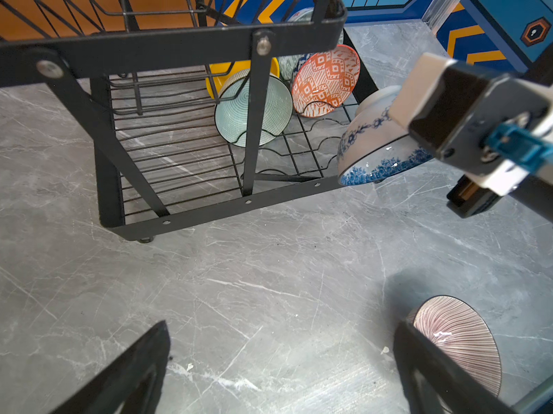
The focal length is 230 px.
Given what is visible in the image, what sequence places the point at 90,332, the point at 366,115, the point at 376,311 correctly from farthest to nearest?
the point at 376,311 > the point at 90,332 > the point at 366,115

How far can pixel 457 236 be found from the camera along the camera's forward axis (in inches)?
15.25

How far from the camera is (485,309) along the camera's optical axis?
35.1 centimetres

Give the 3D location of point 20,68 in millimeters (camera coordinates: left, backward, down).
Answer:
(108, -100, -55)

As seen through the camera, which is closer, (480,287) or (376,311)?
(376,311)

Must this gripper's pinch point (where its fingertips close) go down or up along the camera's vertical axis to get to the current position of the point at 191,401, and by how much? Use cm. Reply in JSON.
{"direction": "down", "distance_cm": 15.3}

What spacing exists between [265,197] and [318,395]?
235mm

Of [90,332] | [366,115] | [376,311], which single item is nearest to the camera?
[366,115]

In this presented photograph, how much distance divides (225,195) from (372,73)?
0.408 m

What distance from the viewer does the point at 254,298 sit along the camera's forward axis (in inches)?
12.19

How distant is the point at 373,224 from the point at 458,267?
0.501 ft

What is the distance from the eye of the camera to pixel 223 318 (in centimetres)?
29.7

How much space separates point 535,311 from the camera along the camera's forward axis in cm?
36.2

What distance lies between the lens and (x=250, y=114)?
0.538 ft

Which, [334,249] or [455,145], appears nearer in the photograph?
[455,145]

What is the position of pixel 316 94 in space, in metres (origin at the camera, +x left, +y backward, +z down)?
(-0.074, -0.416, -0.193)

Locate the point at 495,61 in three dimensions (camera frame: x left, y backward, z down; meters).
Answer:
(-0.524, -0.531, -0.326)

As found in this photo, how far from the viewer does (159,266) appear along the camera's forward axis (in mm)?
306

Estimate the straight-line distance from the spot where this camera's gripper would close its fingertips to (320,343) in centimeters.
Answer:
24.5

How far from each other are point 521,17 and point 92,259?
0.889 metres

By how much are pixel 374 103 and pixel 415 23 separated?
2.003 ft

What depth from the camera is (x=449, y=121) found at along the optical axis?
8.6 centimetres

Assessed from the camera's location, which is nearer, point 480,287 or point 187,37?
point 187,37

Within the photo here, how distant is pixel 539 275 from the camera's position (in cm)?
38.5

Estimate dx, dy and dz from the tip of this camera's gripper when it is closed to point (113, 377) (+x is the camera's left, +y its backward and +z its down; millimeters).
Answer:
(47, 28, -5)

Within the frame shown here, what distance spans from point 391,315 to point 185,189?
34.0 centimetres

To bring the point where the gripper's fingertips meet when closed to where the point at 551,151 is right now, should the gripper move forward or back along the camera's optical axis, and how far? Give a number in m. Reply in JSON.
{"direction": "back", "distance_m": 0.021}
